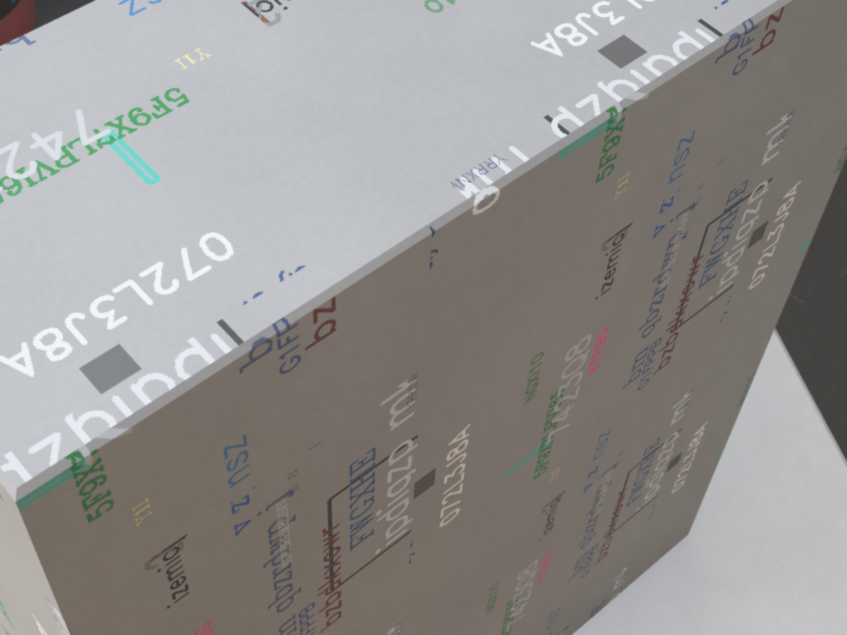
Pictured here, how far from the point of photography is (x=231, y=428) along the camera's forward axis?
154 millimetres

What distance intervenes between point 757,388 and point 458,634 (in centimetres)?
15.5

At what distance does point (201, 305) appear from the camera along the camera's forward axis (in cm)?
14.8

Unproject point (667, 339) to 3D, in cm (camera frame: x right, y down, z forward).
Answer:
(4.3, 0.4, 24.1)

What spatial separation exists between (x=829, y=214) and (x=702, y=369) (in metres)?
0.55

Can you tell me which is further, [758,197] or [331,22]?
[758,197]

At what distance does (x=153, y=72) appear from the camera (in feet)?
0.56

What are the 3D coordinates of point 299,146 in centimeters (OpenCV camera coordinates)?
(-1.5, -2.1, 16.2)

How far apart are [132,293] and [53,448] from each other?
21mm

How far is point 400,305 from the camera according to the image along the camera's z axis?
0.16 meters

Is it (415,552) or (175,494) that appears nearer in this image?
(175,494)

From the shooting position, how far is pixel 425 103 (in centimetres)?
16.8

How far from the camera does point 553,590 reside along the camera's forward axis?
0.30m

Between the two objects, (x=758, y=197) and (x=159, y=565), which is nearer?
(x=159, y=565)

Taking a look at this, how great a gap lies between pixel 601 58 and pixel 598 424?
0.09 m

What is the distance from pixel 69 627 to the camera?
157 millimetres

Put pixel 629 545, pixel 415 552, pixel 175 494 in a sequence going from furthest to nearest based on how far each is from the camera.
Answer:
pixel 629 545 > pixel 415 552 > pixel 175 494

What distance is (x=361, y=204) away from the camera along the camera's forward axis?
157mm

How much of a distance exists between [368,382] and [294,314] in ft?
0.08

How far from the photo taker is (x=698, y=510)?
13.75 inches

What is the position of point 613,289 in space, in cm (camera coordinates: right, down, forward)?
(2.9, -0.4, 20.7)

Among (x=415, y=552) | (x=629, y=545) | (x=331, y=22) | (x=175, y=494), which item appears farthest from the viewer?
(x=629, y=545)
